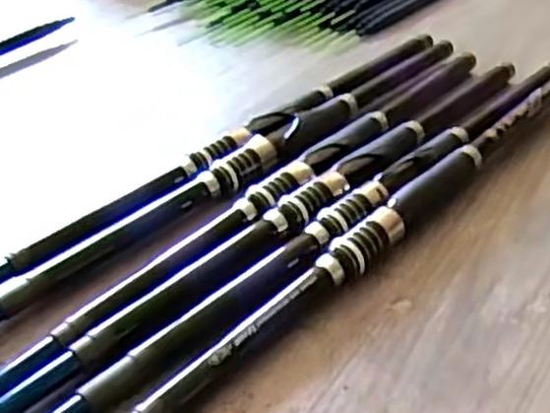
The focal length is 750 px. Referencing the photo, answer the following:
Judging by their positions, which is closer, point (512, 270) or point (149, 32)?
point (512, 270)

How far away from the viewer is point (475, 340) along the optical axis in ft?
1.51

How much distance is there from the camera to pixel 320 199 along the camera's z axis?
56.8 centimetres

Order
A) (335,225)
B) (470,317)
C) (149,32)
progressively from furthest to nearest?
(149,32) > (335,225) > (470,317)

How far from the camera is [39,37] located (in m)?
0.94

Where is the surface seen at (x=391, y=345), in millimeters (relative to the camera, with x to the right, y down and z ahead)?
(72, 86, 462)

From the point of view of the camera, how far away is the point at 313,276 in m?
0.49

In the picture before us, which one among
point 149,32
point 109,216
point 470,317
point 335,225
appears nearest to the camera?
point 470,317

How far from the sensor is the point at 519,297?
49.2 cm

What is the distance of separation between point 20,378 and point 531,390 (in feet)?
0.97

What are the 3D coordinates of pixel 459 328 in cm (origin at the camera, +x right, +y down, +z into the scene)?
(11.7, 7.7, 47.0)

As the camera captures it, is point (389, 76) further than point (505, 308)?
Yes

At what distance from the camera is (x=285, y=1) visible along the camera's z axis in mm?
927

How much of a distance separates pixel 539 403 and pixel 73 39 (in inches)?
29.26

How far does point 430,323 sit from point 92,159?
0.39m

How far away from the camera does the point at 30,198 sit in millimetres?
669

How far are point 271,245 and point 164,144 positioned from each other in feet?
0.82

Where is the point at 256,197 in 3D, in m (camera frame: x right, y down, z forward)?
(-0.014, -0.007, 0.569)

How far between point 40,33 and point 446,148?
0.58 m

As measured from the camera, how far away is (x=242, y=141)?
64.9cm

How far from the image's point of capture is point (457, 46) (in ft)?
2.67

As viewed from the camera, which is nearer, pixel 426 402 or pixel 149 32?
pixel 426 402

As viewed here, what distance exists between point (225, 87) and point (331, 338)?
43.1cm
